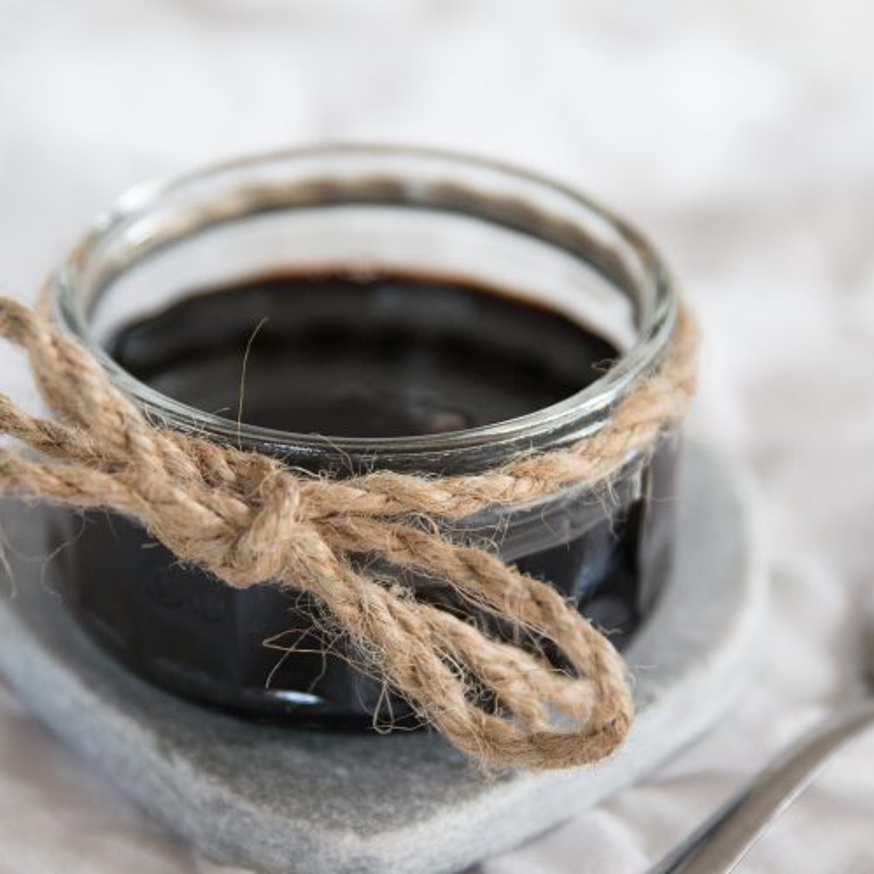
Tell me the distance from the camera to the jute twine at (323,533).
273 mm
Tell me the distance from the camera to the spot at pixel (824,200).
432 mm
Tell me the distance from the camera to the jar lid-less opening at (375,240).
350 mm
Tell me the distance from the camera to the spot at pixel (104,239).
318 mm
Tell me the distance from the camera to the spot at pixel (233,335).
330 mm
Tell me the distance from the camera to the spot at pixel (776,284).
424 mm
How far off is the jute twine at (323,533) from the spot at pixel (104,239)?
67 mm
What's the as-the-crow-flies distance from the jar lid-less opening at (375,240) to the spot at pixel (233,335)?
32 mm
